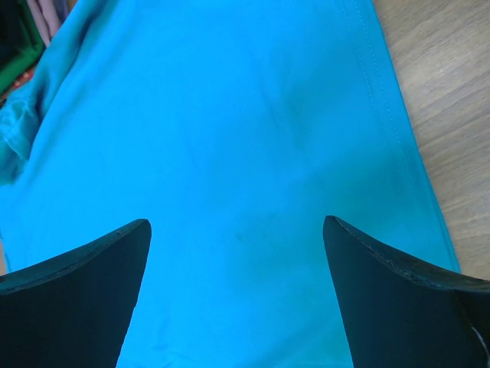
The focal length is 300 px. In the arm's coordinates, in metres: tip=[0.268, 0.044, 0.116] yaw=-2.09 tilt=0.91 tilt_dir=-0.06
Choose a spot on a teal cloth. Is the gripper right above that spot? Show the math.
Teal cloth: pixel (230, 123)
Going straight down, the gripper lands at: (299, 202)
Offset right in the picture ~ -0.056 m
Offset up in the picture ~ 0.062 m
Picture right, in the arm's axes = (cos(yaw), sin(yaw)) = (cos(-2.09), sin(-2.09)) = (-0.496, -0.868)
Picture up, in the arm's axes = (-sin(yaw), cos(yaw)) = (0.868, -0.496)
Move = offset right * picture right + offset up * picture up = -0.056 * (-0.496, -0.868) + 0.062 * (0.868, -0.496) = (0.082, 0.018) m
Goal = tip + move = (0.268, 0.044) + (0.082, 0.018) = (0.350, 0.062) m
Length of the move = sqrt(0.082**2 + 0.018**2) = 0.084 m
Lined up (within 0.02 m)? 0.084 >= 0.02, so no
